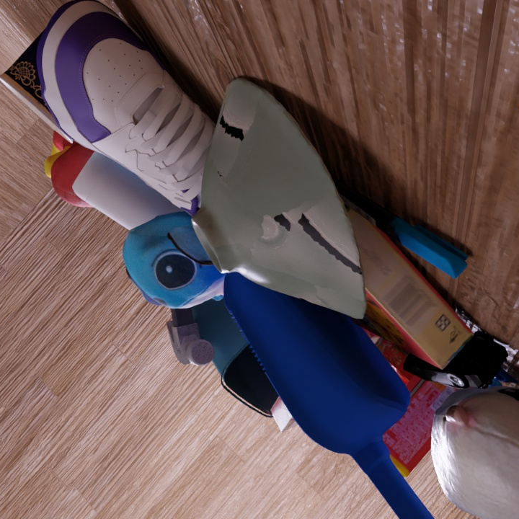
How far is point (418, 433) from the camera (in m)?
0.736
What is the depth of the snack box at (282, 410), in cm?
87.6
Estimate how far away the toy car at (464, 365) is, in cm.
50.6
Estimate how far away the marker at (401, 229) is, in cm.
40.6
